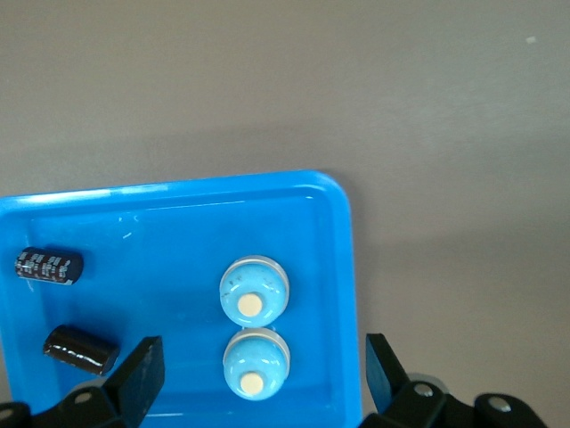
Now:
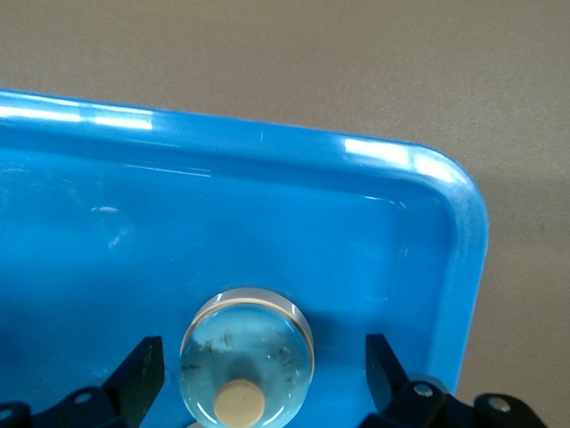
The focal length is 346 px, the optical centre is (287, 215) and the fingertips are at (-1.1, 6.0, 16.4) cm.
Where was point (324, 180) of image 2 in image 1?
[271, 194]
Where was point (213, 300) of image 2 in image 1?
[231, 265]
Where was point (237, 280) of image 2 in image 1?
[241, 252]
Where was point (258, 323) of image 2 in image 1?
[253, 269]
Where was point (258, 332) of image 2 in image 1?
[254, 272]
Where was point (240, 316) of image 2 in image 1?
[245, 268]
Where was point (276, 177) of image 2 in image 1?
[247, 197]
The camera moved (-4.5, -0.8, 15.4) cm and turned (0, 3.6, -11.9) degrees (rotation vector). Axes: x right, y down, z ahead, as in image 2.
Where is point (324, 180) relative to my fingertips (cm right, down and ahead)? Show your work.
Same point in image 1: (271, 194)
Lens distortion: small
Corrected for the turn = (271, 194) rotated by (0, -3.6, 11.9) degrees = (254, 189)
Disparity in x = 254 - 324 = -70 px
Pixels from centre = 254 - 287 = -33 px
Depth = (focal length · move right - pixels from centre · move ahead) / disparity = (346 · (-4.5) - (-33) · 15.4) / (-70) = (-1557 - (-508.2)) / (-70) = -1048.8 / (-70) = 15.0 cm
Right of the camera = (x - centre x) · depth / focal length = (324 - 287) · 15.0 / 346 = 1.6 cm
Down from the camera = (y - centre y) · depth / focal length = (180 - 215) · 15.0 / 346 = -1.5 cm
From the fingertips = (right, down, depth) - fingertips = (1.6, -1.5, 15.0) - (-1.1, 6.0, 16.4) = (2.7, -7.5, -1.4) cm
Is that point where the fingertips would close? no
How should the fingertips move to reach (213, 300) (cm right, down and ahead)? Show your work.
Same point in image 1: (231, 265)
Lens distortion: small
Corrected for the turn = (231, 265) rotated by (0, -3.6, 11.9) degrees = (199, 251)
Disparity in y = 251 - 300 = -49 px
Pixels from centre = 251 - 215 = 36 px
Depth = (focal length · move down - pixels from centre · move ahead) / disparity = (346 · (-0.8) - 36 · 15.4) / (-49) = (-276.8 - 554.4) / (-49) = -831.2 / (-49) = 17.0 cm
Right of the camera = (x - centre x) · depth / focal length = (213 - 287) · 17.0 / 346 = -3.6 cm
Down from the camera = (y - centre y) · depth / focal length = (300 - 215) · 17.0 / 346 = 4.2 cm
From the fingertips = (right, down, depth) - fingertips = (-3.6, 4.2, 17.0) - (-1.1, 6.0, 16.4) = (-2.5, -1.8, 0.6) cm
Is that point where the fingertips would close? maybe
